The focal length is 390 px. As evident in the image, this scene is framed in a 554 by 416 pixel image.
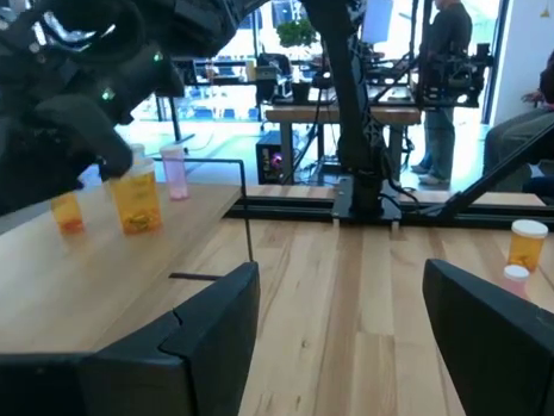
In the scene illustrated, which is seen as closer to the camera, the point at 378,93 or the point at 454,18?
the point at 378,93

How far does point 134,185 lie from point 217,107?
3992 mm

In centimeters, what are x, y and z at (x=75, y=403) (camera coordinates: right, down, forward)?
(-1.9, 1.9, 3.8)

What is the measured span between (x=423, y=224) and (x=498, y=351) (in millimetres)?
672

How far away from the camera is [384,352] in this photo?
1.375 ft

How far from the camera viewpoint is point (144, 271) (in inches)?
12.82

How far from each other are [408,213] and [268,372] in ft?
1.39

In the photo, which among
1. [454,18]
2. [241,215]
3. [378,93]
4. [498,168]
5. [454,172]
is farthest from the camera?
[454,172]

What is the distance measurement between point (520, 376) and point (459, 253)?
59.8 cm

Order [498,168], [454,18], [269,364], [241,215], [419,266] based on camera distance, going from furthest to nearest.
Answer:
[454,18] → [241,215] → [498,168] → [419,266] → [269,364]

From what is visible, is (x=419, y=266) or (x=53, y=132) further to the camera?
(x=419, y=266)

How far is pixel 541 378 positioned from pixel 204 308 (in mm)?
59

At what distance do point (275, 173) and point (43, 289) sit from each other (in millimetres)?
2491

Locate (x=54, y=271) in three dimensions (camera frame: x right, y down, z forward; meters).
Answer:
(-0.185, 0.053, 0.334)

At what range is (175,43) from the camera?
1.139 feet

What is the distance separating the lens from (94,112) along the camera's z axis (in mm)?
237

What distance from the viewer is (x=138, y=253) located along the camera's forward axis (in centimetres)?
35.4

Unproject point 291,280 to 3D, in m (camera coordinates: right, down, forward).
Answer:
(0.022, 0.106, 0.561)

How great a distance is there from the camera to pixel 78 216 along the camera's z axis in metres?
0.41

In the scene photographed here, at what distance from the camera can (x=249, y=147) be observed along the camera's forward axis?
3.76m

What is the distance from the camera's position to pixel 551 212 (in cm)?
67.5

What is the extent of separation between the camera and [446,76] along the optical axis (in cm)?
204.6

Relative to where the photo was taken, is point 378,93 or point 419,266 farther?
point 378,93
